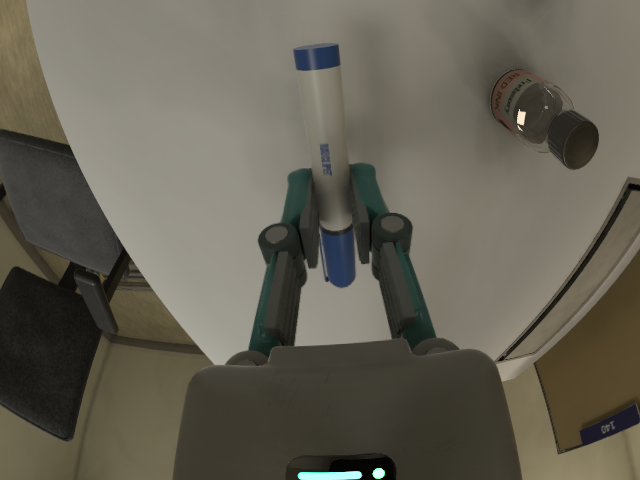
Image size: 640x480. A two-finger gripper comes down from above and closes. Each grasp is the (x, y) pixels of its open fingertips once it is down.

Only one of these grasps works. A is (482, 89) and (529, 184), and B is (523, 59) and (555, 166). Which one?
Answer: B

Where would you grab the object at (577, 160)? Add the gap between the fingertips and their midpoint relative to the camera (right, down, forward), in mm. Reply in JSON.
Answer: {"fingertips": [[518, 161], [567, 71]], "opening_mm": 62, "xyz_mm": [121, -66, 115]}

